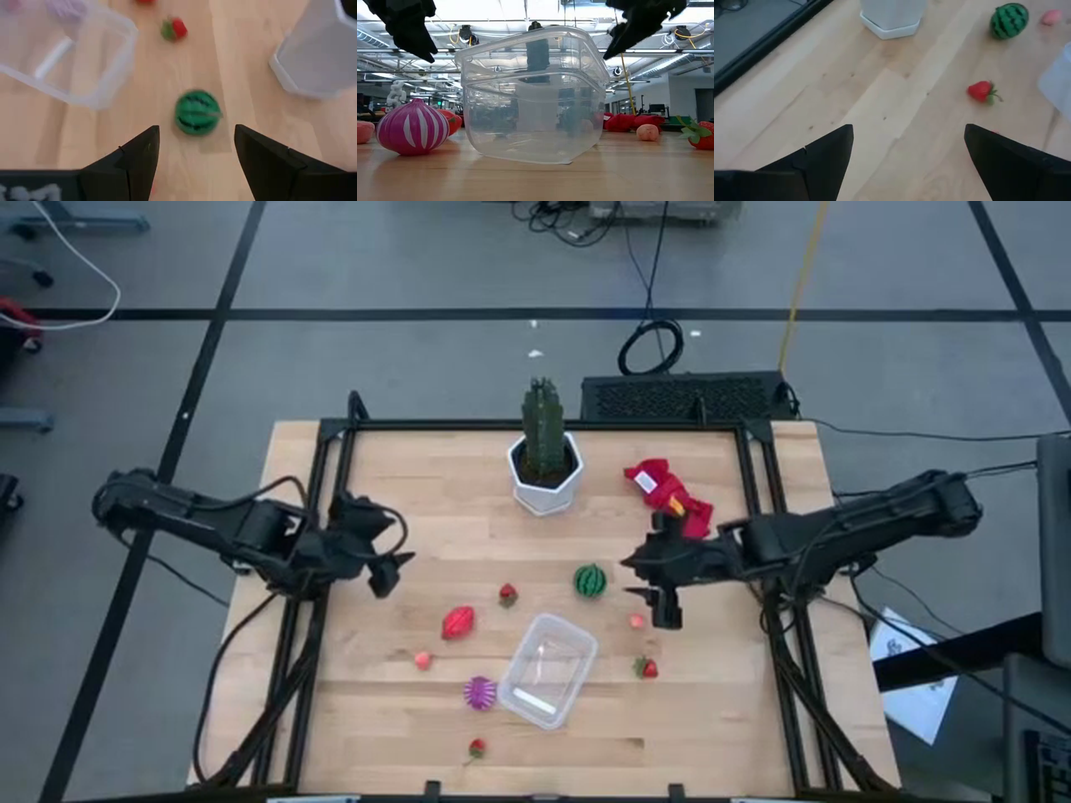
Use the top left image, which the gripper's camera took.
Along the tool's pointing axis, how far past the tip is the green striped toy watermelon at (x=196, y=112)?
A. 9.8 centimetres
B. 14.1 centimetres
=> A
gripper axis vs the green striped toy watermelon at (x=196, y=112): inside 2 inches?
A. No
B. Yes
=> B
